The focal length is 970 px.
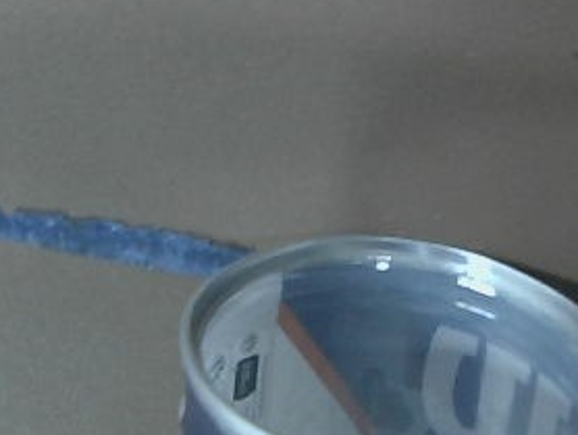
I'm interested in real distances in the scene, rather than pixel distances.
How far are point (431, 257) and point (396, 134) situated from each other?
26 mm

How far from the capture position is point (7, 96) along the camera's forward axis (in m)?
0.21

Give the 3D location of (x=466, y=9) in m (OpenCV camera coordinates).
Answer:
(0.034, -0.040, 0.182)

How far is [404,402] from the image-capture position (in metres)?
0.21

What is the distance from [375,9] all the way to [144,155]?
0.06m

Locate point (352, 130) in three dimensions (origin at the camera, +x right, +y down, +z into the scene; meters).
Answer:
(0.013, -0.018, 0.197)

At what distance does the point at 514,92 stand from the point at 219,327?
0.239 ft

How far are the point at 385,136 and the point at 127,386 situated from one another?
0.09m

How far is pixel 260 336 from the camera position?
20.1cm

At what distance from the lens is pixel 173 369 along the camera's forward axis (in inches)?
9.10

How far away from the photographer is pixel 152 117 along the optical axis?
20.7 centimetres

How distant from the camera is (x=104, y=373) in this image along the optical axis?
0.774 feet

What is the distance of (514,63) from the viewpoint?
18.3cm

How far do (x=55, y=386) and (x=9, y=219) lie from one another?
43mm

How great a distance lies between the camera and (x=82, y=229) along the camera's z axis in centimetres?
22.1

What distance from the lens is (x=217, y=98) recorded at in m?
0.20

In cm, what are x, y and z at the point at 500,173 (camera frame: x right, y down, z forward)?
(4.3, -0.9, 19.3)
